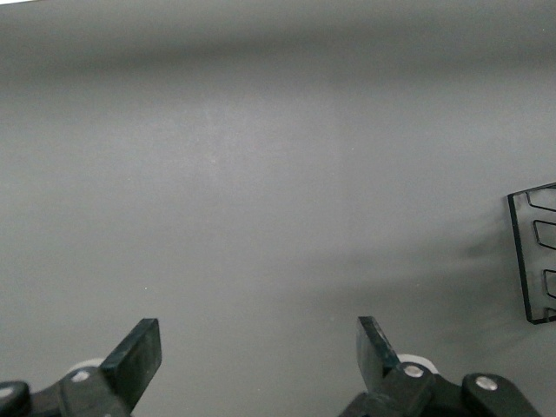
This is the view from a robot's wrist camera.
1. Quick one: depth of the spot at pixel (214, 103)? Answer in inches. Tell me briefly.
The distance between the lens and the spot at pixel (214, 103) is 21.9 in.
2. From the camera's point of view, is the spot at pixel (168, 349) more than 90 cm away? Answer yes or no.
No.
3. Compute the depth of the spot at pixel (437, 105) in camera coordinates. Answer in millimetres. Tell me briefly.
The camera sees the spot at pixel (437, 105) at a depth of 548 mm.
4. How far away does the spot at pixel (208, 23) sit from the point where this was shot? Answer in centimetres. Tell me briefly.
The spot at pixel (208, 23) appears at a camera distance of 54.7 cm.
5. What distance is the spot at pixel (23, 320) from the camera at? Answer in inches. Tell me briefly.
The distance between the lens and the spot at pixel (23, 320) is 23.4 in.
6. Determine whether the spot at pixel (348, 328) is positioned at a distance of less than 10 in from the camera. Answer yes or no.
No.
